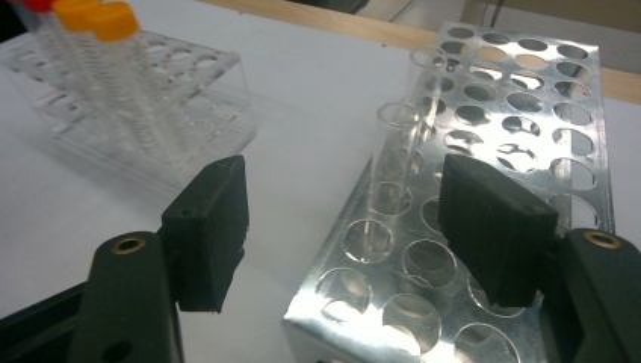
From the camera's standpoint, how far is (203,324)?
0.178 m

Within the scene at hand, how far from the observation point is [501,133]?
164mm

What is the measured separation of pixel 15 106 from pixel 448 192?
39.4 cm

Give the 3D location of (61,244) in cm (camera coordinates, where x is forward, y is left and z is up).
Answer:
(21.1, 16.8, -4.1)

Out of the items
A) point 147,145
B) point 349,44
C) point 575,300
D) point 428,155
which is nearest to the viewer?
point 575,300

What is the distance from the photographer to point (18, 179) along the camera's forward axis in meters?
0.248

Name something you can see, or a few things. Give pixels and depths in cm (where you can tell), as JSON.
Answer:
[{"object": "empty glass tube", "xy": [393, 174]}, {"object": "metal rack", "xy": [522, 97], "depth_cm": 18.3}]

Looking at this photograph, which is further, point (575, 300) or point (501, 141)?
point (501, 141)

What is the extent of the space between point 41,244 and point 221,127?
0.137 m

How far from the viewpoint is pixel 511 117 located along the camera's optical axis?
17.2 centimetres

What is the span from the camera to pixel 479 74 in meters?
0.199

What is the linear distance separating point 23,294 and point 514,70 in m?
0.322

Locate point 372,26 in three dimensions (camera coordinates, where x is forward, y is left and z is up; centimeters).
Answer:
(44.4, -7.1, 21.0)

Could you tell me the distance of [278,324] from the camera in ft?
0.583

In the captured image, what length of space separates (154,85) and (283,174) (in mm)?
104

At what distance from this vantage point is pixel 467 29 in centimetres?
23.8

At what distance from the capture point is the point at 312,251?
206mm

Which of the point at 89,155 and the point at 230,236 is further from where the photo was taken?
the point at 89,155
